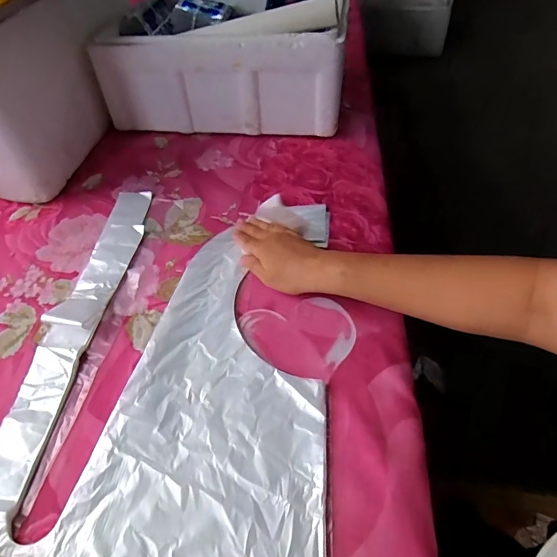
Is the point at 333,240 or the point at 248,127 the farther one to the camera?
the point at 248,127

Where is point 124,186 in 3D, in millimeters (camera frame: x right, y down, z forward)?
(-237, -142, 618)

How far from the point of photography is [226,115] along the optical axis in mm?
659

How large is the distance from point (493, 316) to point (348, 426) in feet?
0.53

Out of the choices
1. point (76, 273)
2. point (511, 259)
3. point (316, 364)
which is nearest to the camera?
point (511, 259)

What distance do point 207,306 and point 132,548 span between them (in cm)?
23.2

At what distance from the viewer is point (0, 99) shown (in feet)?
1.58

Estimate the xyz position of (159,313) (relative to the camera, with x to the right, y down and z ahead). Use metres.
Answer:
(-0.137, 0.040, 0.469)

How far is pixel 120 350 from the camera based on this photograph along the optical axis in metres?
0.44

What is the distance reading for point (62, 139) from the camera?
586 millimetres

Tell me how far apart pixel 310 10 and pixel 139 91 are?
28.7 centimetres

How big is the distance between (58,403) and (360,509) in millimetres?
292

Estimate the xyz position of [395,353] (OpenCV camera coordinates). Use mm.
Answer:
(119, 76, 439)

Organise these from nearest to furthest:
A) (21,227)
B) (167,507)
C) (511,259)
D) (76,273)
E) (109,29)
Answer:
(167,507) < (511,259) < (76,273) < (21,227) < (109,29)

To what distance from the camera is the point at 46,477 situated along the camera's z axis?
36.3 cm

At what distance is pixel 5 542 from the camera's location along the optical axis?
1.062 feet

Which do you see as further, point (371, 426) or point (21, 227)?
point (21, 227)

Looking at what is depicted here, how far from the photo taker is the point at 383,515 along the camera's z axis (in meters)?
0.34

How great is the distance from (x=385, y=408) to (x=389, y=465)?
53mm

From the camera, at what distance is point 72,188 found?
61.4 centimetres

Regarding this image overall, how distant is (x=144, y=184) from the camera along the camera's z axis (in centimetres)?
61.7

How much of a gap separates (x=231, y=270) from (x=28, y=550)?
31.9cm

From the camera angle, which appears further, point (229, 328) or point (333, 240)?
point (333, 240)
